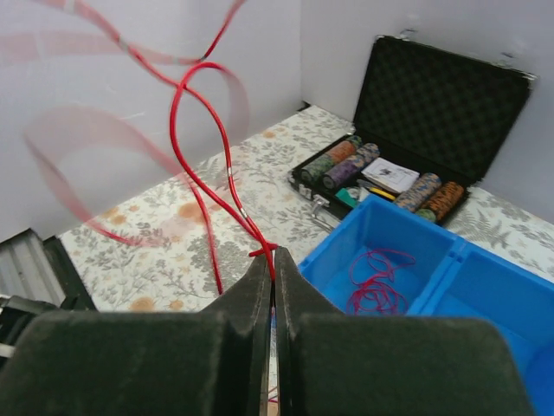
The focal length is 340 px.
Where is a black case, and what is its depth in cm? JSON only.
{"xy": [439, 110], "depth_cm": 64.5}
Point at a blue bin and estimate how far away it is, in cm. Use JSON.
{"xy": [377, 224], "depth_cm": 54.4}
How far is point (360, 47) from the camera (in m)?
0.762
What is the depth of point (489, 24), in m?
0.560
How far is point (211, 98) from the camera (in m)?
0.790
